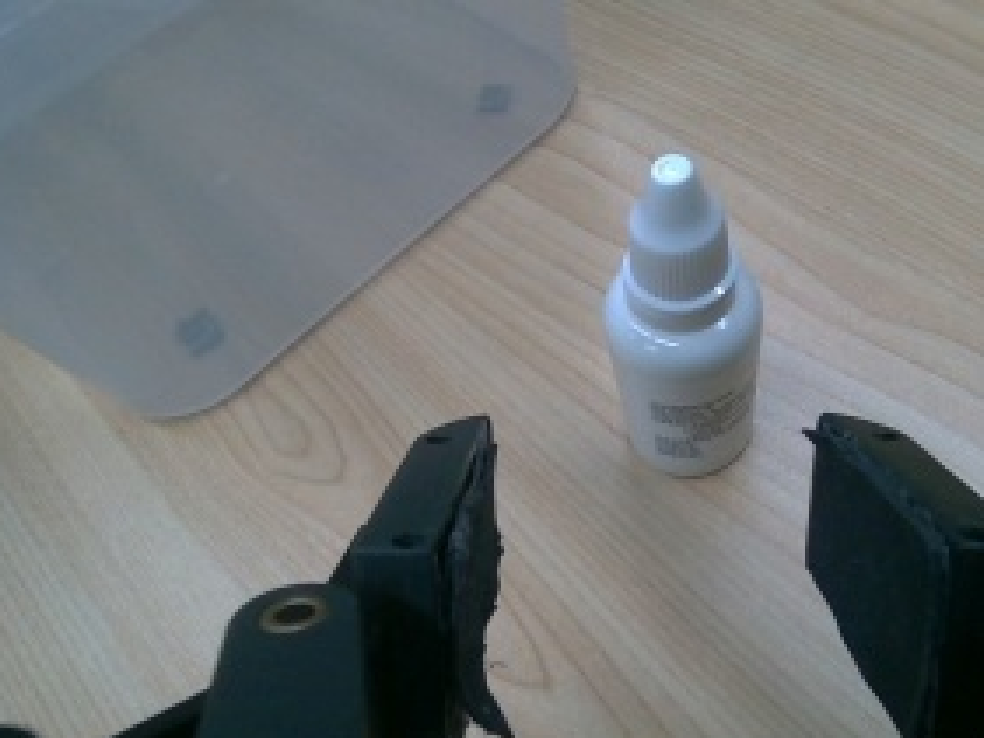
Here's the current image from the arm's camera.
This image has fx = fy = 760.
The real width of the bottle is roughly 29 millimeters.
